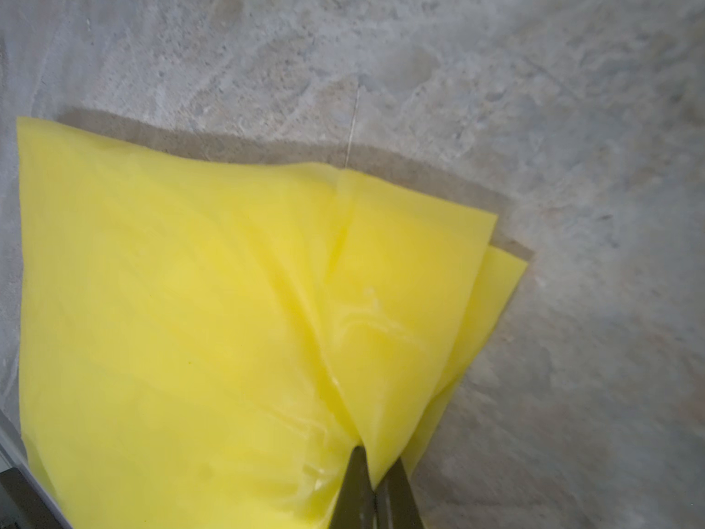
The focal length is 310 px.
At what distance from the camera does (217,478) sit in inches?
4.60

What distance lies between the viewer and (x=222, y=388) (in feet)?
0.374

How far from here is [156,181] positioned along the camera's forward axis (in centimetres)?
12.9

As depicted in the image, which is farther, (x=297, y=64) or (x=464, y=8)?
(x=297, y=64)

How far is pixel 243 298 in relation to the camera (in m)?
0.109

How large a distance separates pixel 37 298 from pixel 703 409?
0.902ft

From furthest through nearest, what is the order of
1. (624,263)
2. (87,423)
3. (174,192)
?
1. (87,423)
2. (174,192)
3. (624,263)

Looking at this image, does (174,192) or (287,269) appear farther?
(174,192)

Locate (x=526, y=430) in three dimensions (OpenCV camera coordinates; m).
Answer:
(0.047, 0.042, 0.078)

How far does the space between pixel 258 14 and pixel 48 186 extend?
0.458 feet

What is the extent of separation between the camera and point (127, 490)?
0.144 m

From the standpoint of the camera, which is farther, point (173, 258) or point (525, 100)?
point (173, 258)

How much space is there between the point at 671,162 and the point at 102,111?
22.0 cm

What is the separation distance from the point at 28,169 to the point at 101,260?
8.3 centimetres

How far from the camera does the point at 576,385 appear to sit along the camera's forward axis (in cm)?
7.2

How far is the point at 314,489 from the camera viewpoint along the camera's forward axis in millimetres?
103

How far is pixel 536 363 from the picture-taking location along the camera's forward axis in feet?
0.252

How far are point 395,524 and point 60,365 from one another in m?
0.193

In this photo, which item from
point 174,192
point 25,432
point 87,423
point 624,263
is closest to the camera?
point 624,263

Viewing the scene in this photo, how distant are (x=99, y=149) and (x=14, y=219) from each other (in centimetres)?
12.5

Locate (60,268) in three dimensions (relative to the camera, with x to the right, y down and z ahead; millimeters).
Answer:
(-144, 2, 165)

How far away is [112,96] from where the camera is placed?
0.158 metres

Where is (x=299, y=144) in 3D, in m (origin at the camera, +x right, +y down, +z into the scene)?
(-0.017, -0.037, 0.108)
